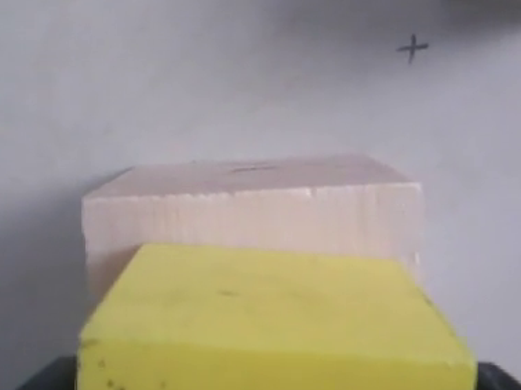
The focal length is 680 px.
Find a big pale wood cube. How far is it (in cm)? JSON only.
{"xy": [336, 204], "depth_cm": 15.7}
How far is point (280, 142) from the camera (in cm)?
23.2
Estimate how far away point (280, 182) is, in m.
0.170
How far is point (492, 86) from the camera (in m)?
0.231
